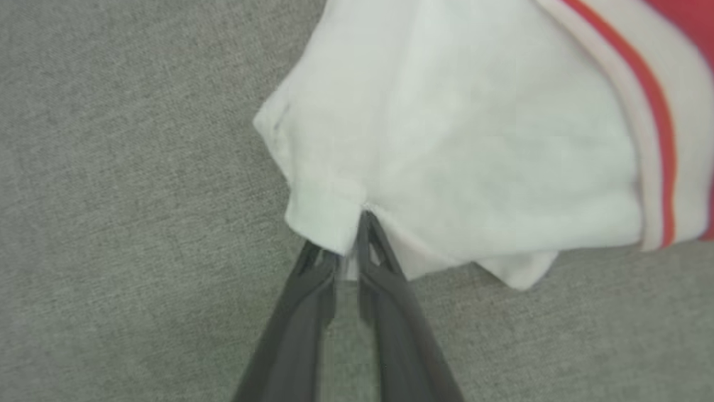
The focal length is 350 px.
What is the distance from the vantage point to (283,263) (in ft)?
0.434

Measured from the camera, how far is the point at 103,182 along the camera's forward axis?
133mm

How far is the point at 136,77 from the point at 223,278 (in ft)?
0.293

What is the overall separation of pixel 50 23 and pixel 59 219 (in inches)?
3.26

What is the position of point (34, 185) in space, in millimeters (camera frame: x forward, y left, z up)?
(129, 132, 6)

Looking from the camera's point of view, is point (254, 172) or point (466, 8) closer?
point (466, 8)

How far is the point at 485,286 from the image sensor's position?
0.132m

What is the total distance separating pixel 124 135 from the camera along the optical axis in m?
0.133

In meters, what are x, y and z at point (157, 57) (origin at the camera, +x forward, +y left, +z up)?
(0.133, 0.080, 0.058)

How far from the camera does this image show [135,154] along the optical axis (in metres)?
0.134

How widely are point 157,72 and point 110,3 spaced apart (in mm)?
36

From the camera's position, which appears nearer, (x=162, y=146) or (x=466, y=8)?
(x=466, y=8)

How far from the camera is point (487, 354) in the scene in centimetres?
13.3

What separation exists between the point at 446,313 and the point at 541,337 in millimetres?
37

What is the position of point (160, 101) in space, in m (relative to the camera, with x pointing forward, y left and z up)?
(0.134, 0.079, 0.040)

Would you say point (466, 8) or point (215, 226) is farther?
point (215, 226)

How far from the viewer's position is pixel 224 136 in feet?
0.440

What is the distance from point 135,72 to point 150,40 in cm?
1.4

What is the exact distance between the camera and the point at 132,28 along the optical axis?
0.133 m

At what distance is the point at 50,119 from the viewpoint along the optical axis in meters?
0.131

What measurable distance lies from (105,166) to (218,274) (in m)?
0.065
